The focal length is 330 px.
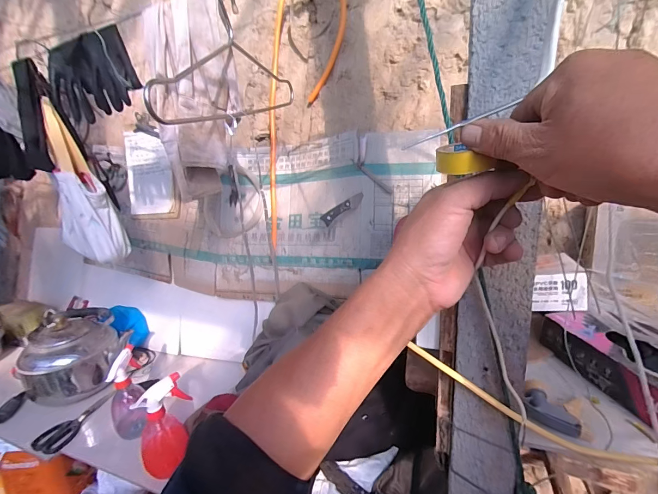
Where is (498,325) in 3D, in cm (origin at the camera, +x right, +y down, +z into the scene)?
(18.3, 8.5, 35.8)

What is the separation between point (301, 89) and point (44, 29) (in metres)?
1.156

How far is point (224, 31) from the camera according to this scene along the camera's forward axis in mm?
540

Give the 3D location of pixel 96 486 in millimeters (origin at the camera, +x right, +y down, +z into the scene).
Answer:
(-782, 805, 1112)

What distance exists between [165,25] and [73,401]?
97.2cm

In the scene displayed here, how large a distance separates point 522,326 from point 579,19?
0.764 metres

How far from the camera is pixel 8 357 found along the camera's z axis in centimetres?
120.8

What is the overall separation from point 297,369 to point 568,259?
580 millimetres

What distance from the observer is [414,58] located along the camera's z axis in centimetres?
81.5

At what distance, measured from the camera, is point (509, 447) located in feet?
1.225

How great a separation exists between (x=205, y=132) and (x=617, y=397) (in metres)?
0.764

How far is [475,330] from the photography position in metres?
0.377

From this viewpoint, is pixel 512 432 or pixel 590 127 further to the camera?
pixel 512 432

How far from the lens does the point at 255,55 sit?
3.193 ft

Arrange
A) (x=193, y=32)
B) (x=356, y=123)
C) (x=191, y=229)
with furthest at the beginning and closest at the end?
(x=191, y=229) > (x=356, y=123) > (x=193, y=32)

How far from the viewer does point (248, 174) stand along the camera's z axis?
0.953 meters

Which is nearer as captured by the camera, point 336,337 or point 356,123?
point 336,337

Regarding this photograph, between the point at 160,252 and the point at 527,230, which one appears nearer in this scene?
the point at 527,230

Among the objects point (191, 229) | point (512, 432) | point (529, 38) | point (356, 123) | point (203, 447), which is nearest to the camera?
point (203, 447)

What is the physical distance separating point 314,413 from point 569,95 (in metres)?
0.254

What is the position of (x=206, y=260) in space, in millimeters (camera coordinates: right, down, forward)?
(-374, 42, 1003)

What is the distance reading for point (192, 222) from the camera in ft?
3.395

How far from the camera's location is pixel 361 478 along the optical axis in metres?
0.560
